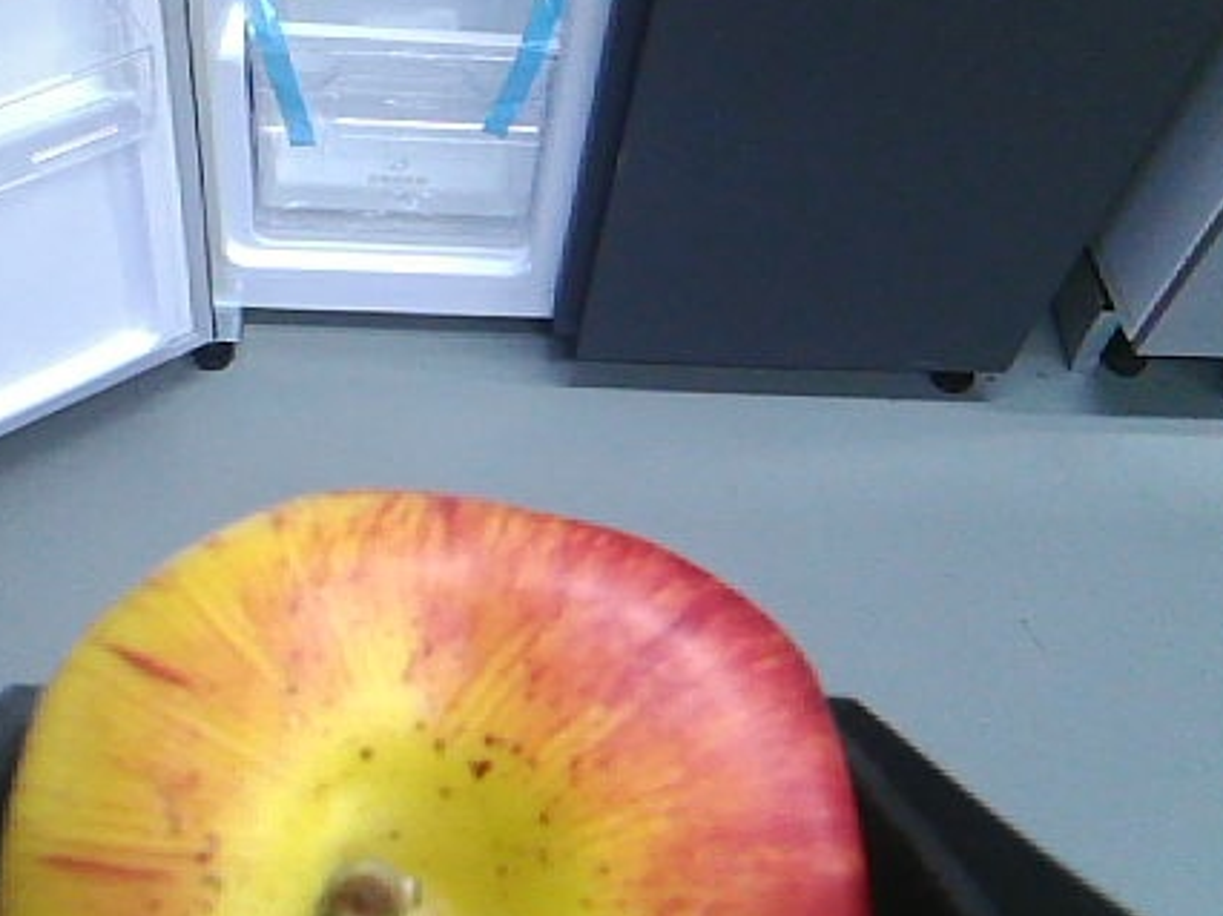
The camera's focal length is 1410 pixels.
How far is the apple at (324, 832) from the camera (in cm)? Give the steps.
Real size ≈ 5.8 cm
Edges: (7, 832), (856, 832)
Apparent size = 856 - 7 = 849 px
Distance = focal length * real size / apparent size = 1410 * 5.8 / 849 = 9.6 cm
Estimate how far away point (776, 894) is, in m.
0.09
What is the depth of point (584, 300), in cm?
144.4
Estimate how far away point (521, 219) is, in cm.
149.7
